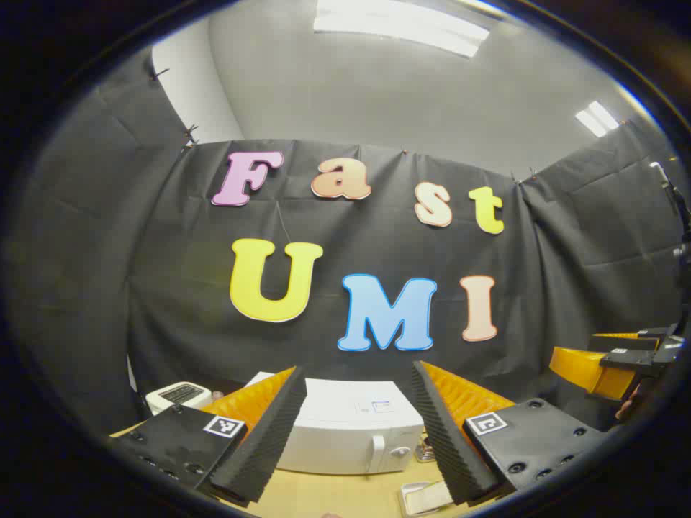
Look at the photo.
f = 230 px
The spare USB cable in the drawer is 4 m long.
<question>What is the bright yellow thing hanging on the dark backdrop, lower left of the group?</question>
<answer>It's a big yellow letter U.</answer>
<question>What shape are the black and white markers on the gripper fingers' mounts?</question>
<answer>Square</answer>
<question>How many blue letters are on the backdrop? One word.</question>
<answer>One</answer>
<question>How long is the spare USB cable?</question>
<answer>The spare USB cable is 4 m long.</answer>
<question>distance between pixel x=513, y=182 and the spot at x=354, y=432? Answer in a sentence.</question>
<answer>It's about 155 cm.</answer>
